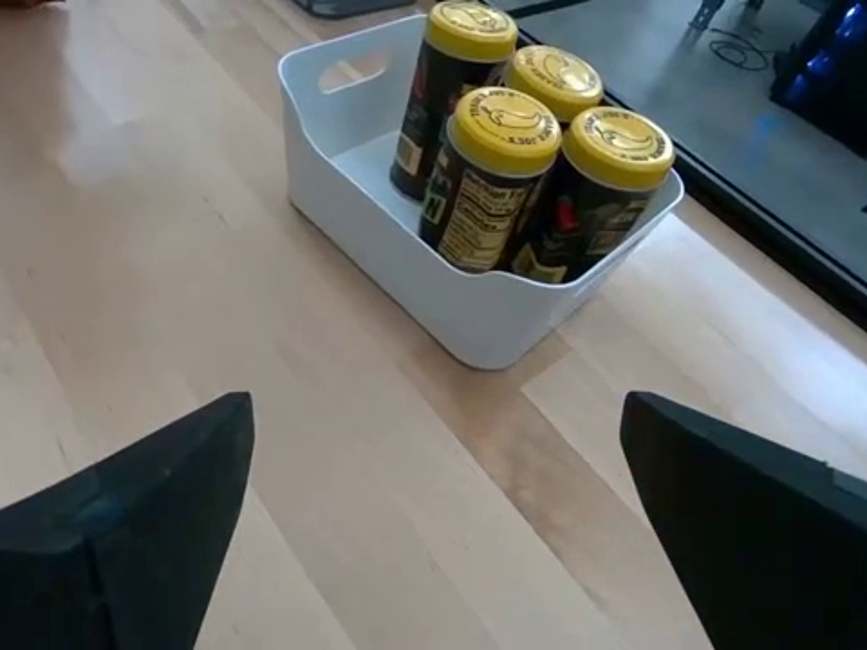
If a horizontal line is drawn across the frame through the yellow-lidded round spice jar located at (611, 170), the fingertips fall below it.
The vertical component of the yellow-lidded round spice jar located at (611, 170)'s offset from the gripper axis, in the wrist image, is 2.9 cm up.
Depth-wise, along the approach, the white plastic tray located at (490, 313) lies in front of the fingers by 15.9 cm.
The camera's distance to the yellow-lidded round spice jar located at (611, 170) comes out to 25.4 cm.
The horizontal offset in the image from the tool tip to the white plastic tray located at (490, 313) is 3.6 cm right.
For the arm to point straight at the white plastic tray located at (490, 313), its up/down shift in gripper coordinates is 3.4 cm down.
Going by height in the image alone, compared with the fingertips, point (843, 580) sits lower.
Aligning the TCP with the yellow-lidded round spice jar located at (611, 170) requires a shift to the right.
